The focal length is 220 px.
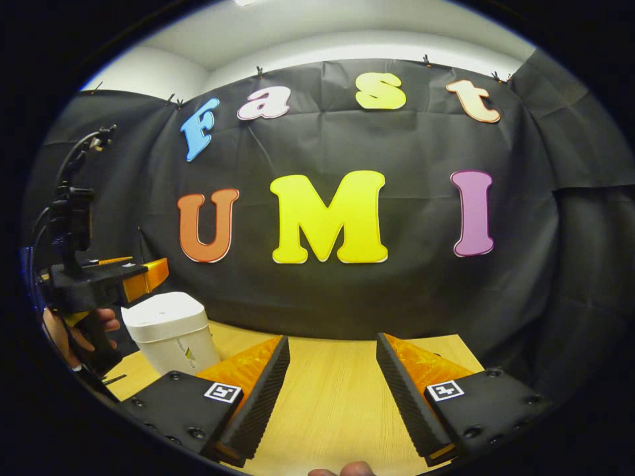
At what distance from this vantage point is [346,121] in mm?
641

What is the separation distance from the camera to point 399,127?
597mm

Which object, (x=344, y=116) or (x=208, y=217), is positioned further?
(x=208, y=217)

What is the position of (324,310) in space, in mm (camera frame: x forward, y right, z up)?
(682, 21, -279)

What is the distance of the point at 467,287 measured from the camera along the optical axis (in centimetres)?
56.4

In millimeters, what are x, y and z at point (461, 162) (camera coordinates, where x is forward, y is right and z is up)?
(539, 467, 289)

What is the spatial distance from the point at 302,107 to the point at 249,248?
640 mm

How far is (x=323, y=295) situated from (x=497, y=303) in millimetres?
661

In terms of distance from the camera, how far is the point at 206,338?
0.405m

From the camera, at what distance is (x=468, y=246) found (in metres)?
0.543

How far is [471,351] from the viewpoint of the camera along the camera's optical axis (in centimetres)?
57.5

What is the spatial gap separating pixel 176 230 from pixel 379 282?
862mm

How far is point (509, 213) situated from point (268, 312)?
0.957 meters

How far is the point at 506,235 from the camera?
1.656ft

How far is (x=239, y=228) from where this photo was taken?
71.5 centimetres

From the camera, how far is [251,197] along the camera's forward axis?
706 mm

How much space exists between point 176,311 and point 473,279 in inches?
33.95

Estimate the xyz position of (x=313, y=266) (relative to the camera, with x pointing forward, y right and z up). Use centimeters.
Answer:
(66.7, -1.4, -10.1)

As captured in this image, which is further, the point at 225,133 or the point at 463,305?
the point at 225,133

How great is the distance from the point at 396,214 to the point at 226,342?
2.596 feet

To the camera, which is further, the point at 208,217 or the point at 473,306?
the point at 208,217
